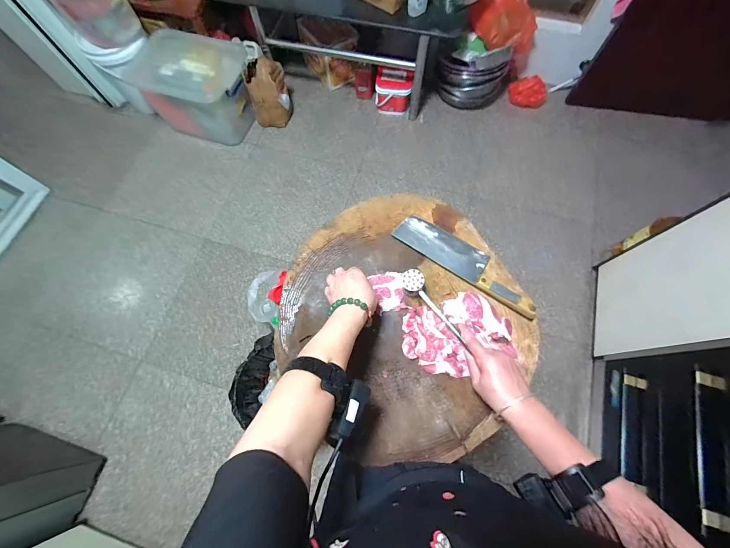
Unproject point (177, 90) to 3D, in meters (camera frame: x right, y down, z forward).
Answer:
(-0.856, -0.840, 1.422)

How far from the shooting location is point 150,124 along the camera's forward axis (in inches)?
64.74

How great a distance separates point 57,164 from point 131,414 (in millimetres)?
1264

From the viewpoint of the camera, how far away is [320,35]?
64.47 inches

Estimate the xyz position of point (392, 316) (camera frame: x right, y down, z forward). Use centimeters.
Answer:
(5.1, 7.7, 56.4)

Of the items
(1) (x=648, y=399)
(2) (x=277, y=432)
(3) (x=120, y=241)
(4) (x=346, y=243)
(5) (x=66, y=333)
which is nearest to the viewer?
(2) (x=277, y=432)

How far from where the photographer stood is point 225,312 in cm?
135.3

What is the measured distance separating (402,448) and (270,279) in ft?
2.621

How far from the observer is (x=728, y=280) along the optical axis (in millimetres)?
869

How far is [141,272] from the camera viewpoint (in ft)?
4.564

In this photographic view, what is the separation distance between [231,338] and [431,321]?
106.4 cm

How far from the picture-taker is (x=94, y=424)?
117.0 centimetres

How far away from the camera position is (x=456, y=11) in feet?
4.232

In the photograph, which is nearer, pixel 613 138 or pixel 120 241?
pixel 120 241

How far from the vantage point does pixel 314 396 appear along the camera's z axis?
1.093ft

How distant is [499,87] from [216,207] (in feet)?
5.470

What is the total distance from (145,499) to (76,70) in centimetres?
193.4

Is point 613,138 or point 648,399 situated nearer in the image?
point 648,399

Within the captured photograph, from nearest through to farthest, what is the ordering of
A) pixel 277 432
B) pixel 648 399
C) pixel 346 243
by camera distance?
1. pixel 277 432
2. pixel 346 243
3. pixel 648 399

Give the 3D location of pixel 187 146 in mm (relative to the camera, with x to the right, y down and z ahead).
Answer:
(-933, -667, 1628)

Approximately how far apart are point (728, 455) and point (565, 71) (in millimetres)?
1819

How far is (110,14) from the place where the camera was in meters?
1.272

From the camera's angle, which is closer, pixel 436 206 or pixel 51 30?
pixel 436 206
